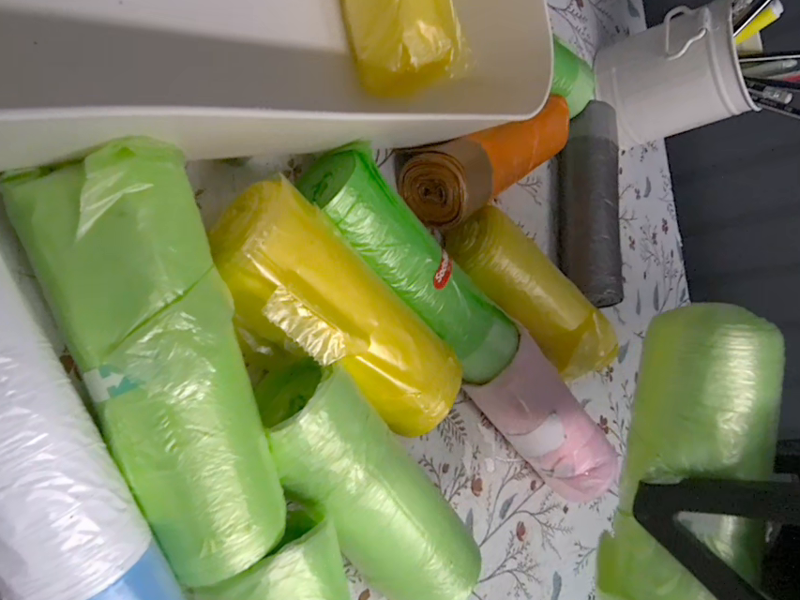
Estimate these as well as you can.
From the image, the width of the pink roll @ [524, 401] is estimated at 4.6 cm.
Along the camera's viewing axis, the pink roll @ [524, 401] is 35.8 cm out.
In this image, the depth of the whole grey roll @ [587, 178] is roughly 47.2 cm.
